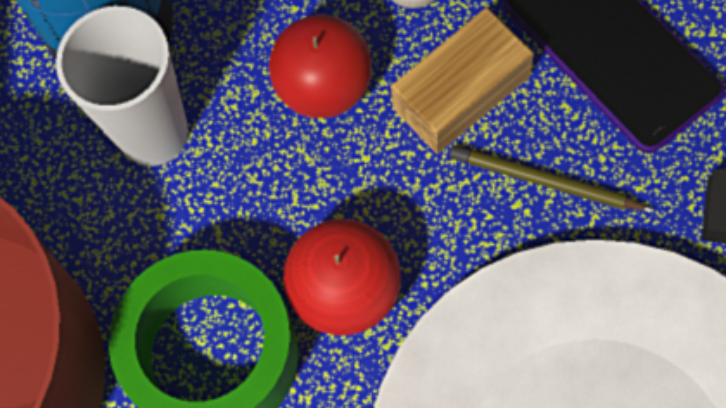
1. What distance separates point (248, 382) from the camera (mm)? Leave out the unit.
769
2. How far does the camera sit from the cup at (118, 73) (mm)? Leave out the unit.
835
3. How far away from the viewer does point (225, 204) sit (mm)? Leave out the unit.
856
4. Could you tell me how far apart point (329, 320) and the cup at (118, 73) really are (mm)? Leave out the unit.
207
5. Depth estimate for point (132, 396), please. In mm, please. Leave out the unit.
770
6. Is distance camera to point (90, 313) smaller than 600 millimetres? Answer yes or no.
no
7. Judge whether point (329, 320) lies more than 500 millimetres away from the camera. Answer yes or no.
yes
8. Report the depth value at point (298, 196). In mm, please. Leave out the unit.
855
